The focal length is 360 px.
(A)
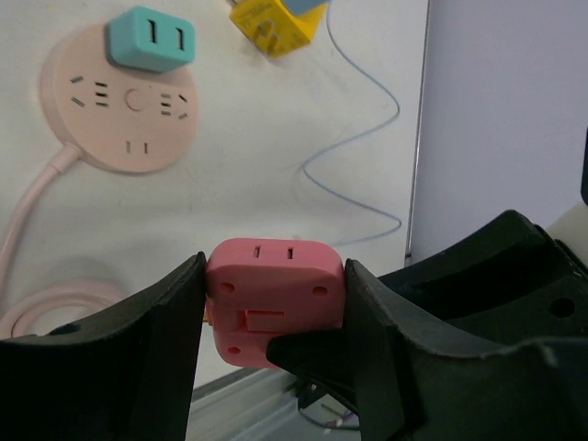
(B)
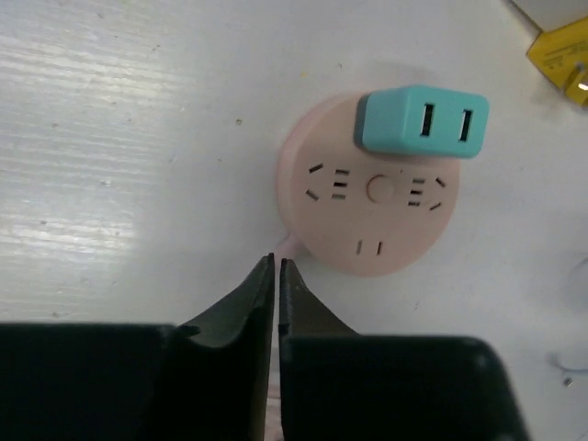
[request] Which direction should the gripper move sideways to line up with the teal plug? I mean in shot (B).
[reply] right
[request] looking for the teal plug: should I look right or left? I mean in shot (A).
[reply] left
